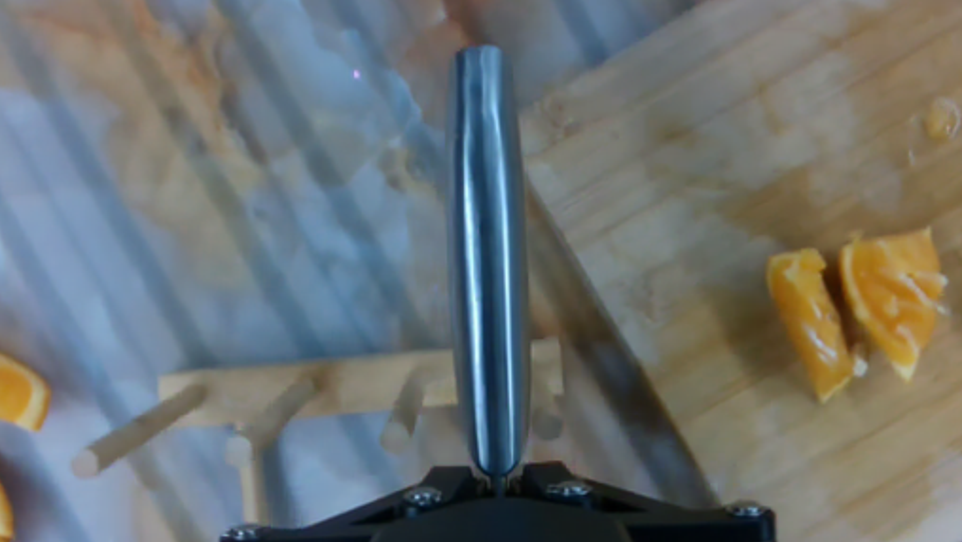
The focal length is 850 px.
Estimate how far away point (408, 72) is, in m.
0.338
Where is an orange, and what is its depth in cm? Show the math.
Location: (896, 281)
Edge pixels: (878, 237), (919, 355)
Size in pixels = sqrt((919 - 878)^2 + (355 - 237)^2) = 125 px
Real size ≈ 4.6 cm
Distance = focal length * real size / size in pixels = 850 * 4.6 / 125 = 31.3 cm
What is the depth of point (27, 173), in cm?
33.4
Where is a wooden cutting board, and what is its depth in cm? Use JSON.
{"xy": [735, 148], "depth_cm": 32.7}
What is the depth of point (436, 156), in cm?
33.9
